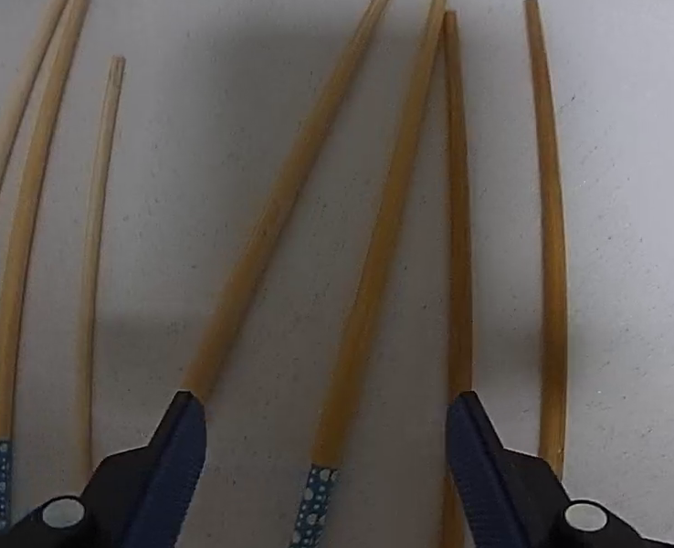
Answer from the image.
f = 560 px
<question>camera to pixel (74, 274) distance pls
Give it in centimetres.</question>
<answer>15.6 cm</answer>
<question>From this vantage point, how far off is pixel (193, 112)? Give it in centimetres.</question>
<answer>16.2 cm</answer>
<question>Distance of pixel (537, 353) from the lens? Give it in centimetres.</question>
<answer>15.4 cm</answer>
<question>Work out how far pixel (465, 264) is from the camera's viewpoint. Give it in centimetres.</question>
<answer>15.6 cm</answer>
<question>Depth reading at pixel (194, 32)? Give it in centimetres.</question>
<answer>16.6 cm</answer>
<question>Find the depth of pixel (62, 437). Give it in centimetres.</question>
<answer>15.0 cm</answer>
